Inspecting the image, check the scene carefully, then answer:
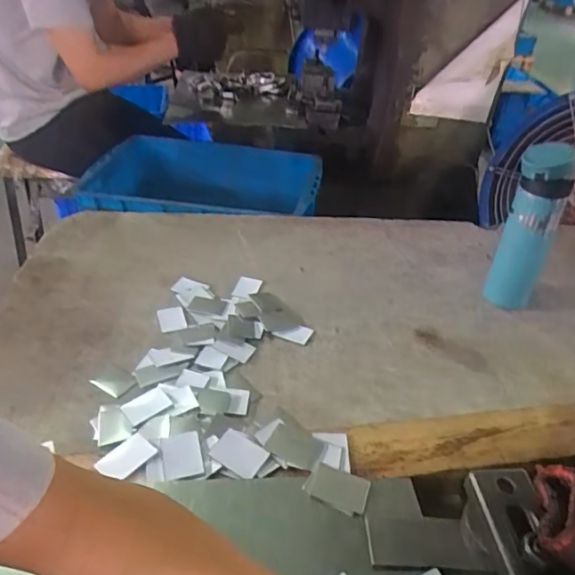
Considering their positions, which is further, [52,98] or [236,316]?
[52,98]

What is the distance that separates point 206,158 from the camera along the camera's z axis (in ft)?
4.025

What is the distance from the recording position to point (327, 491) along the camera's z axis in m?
0.451

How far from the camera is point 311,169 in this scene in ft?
3.653

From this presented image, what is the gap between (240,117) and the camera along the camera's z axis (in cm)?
136.3

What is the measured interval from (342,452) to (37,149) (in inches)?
46.55

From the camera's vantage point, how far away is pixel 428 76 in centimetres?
129.5

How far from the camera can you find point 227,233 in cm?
88.3

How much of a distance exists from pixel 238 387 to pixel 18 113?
0.977m

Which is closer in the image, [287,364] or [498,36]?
[287,364]

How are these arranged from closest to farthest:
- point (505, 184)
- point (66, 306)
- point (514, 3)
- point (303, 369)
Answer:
point (303, 369) → point (66, 306) → point (514, 3) → point (505, 184)

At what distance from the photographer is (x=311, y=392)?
610 mm

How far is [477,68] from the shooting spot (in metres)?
1.185

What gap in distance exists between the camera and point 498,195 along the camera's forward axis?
127.7cm

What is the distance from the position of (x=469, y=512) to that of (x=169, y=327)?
16.61 inches

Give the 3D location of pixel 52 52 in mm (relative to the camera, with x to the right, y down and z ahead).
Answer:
(-518, -516, 1146)

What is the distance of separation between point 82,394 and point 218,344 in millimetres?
166

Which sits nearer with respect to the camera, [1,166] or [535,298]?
[535,298]

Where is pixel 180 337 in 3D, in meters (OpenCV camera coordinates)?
(-0.138, 0.065, 0.670)

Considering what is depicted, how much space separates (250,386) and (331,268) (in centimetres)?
28.5

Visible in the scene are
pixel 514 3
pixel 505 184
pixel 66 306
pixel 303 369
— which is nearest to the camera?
pixel 303 369

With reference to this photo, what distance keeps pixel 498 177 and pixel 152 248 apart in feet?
2.857

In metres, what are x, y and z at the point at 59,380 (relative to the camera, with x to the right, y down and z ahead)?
(-0.269, 0.110, 0.615)
